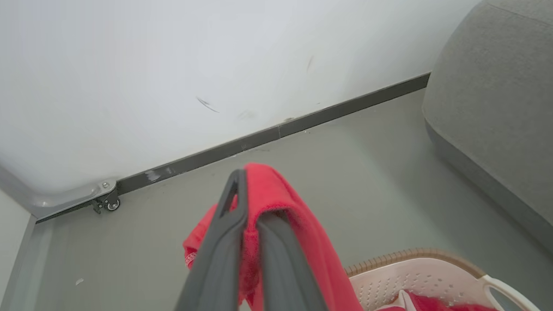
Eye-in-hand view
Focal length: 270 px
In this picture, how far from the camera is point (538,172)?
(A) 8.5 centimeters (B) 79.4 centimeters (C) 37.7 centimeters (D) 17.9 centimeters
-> (C) 37.7 centimeters
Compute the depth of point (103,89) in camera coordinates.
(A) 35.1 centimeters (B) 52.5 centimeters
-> (B) 52.5 centimeters
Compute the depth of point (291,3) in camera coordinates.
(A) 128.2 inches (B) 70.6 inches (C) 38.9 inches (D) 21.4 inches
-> (D) 21.4 inches
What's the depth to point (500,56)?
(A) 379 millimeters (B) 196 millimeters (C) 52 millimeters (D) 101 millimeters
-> (A) 379 millimeters
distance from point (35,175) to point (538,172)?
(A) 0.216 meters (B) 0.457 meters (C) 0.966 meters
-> (C) 0.966 meters
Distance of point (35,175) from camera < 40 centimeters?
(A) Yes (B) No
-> (B) No
